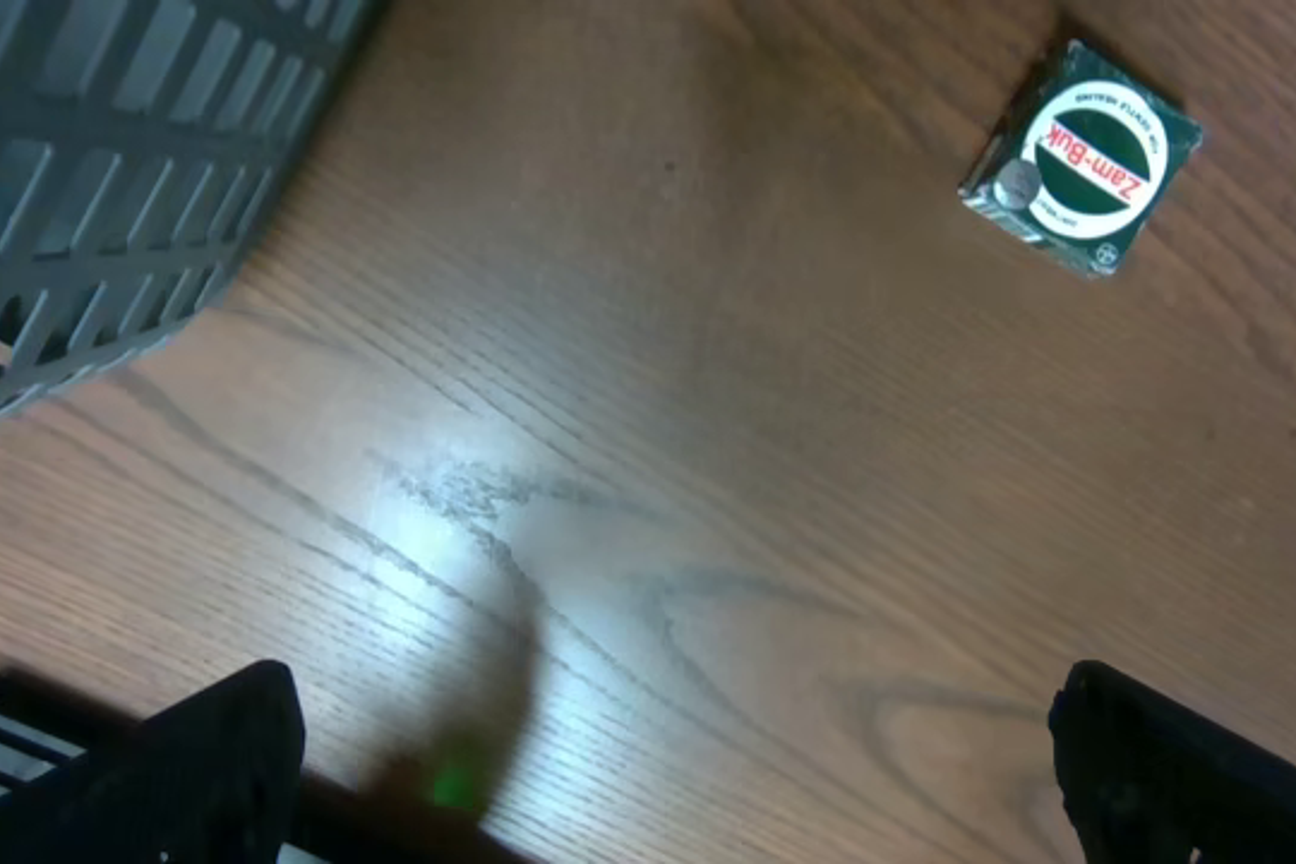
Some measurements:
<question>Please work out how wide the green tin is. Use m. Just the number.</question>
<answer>0.065</answer>
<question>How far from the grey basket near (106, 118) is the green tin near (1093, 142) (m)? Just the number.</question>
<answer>0.304</answer>
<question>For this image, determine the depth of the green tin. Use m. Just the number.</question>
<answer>0.286</answer>
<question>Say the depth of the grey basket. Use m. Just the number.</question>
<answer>0.159</answer>
